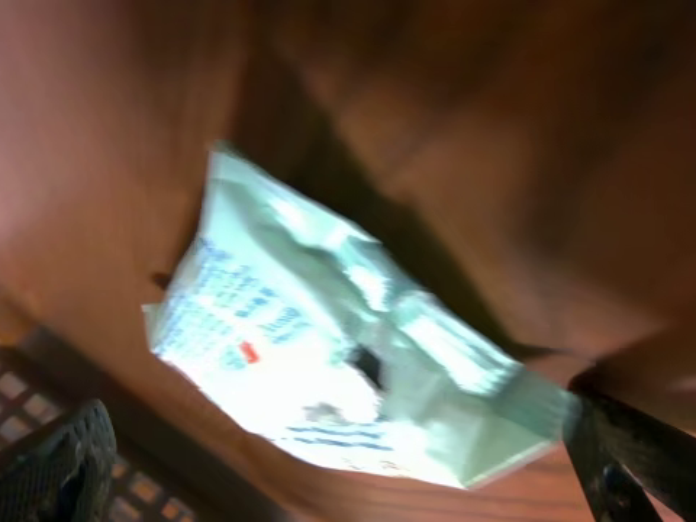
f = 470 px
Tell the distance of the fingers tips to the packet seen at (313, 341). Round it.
about 0.02 metres
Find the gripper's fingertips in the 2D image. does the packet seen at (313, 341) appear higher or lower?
higher
